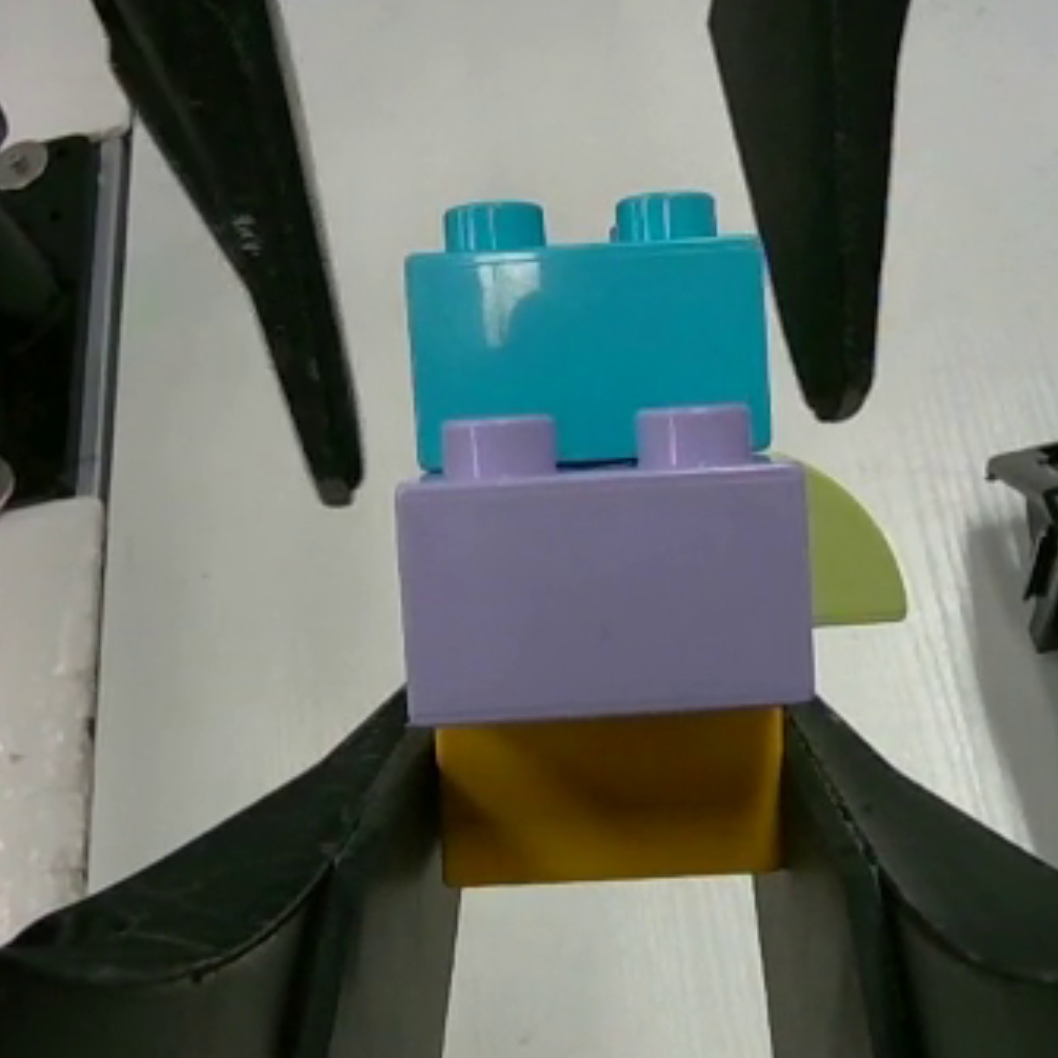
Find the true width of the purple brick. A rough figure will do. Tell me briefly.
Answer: About 2 cm.
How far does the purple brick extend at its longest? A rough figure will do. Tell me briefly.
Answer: Around 3 cm, longest side.
